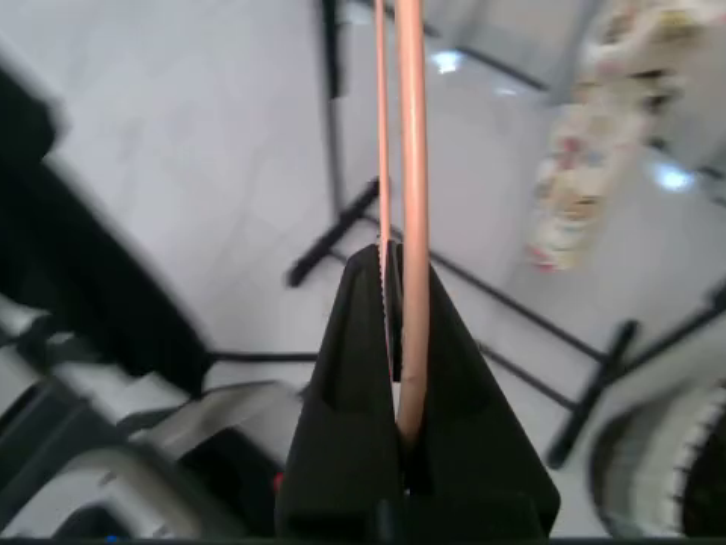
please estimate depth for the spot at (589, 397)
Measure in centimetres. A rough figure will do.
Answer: 106 cm
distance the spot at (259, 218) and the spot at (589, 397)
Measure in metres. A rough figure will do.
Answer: 0.89 m
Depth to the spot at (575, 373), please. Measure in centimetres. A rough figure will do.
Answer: 111 cm
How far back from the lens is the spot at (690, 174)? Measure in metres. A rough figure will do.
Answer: 1.34 m
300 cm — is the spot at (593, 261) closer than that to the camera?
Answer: Yes
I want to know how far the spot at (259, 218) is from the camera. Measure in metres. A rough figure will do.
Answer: 1.29 m
